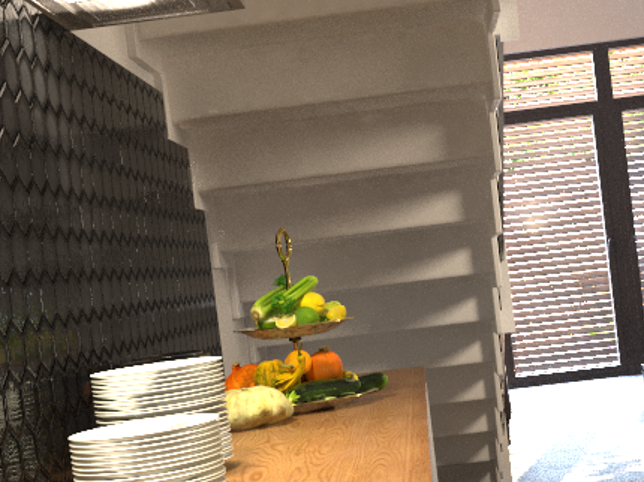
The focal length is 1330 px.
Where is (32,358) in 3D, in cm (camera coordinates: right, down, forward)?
(-45, 18, 207)

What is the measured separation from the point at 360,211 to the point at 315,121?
401 millimetres

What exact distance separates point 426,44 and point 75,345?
1.55 metres

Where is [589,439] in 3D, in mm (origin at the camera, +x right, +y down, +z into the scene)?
(1634, 1212, 7995)

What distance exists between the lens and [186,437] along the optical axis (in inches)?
74.7

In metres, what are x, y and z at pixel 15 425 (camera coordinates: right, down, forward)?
(-0.45, 0.27, 1.94)

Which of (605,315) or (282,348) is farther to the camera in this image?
(605,315)

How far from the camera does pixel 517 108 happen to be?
11692 millimetres

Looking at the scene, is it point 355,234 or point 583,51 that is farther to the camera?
point 583,51

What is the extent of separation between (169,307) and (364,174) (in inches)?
36.4

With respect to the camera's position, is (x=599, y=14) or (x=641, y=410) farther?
(x=599, y=14)

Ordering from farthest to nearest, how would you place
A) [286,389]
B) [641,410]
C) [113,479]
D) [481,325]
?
1. [641,410]
2. [481,325]
3. [286,389]
4. [113,479]

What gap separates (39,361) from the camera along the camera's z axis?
2.11 metres

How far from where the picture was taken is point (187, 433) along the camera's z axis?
73.1 inches

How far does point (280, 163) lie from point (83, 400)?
161 cm

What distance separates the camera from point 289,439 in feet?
8.25

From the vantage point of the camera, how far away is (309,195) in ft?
13.5

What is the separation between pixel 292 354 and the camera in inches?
117

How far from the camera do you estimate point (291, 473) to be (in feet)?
6.77

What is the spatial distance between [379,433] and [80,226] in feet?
2.21

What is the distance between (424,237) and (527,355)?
7474 mm

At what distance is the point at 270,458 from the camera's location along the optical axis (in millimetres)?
2270

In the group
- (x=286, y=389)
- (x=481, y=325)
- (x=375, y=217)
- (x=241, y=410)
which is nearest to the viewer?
(x=241, y=410)
